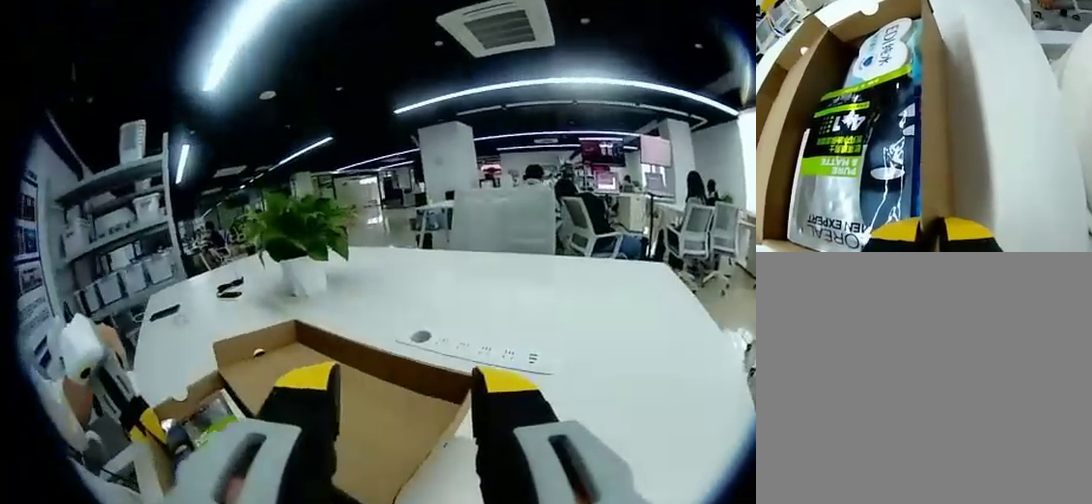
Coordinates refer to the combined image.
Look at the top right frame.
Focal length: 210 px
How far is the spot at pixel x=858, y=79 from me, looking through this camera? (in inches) 8.1 inches
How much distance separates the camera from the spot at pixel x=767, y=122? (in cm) 26.7 centimeters
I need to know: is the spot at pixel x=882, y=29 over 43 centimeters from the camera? No
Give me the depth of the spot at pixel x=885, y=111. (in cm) 16.8 centimeters
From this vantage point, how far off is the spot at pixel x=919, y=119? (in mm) 152 millimeters
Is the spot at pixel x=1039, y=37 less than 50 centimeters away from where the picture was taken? Yes
